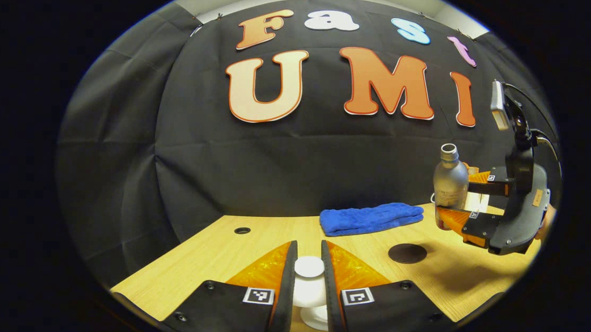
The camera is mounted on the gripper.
Between the towel near <370, 217> and the table near <221, 254>, the distance is 17.8 inches.
Between the coaster near <407, 253> and the lid near <309, 268>, the distance is 12.9 inches.
Between the surface at <242, 162> and the surface at <209, 259>, the distance is 16.0 inches.
Between the surface at <191, 248> and the surface at <346, 110>, the distance is 26.5 inches.
Between the surface at <191, 196> and the surface at <374, 72>, the distance is 35.2 inches.
Seen from the camera, of the table near <221, 254> and the coaster near <407, 253> the further one is the table.
Weighing the towel near <370, 217> against the lid near <309, 268> for camera distance, the nearer is the lid.
Of the surface at <191, 196> and the surface at <209, 259>, the one farther from the camera is the surface at <191, 196>.
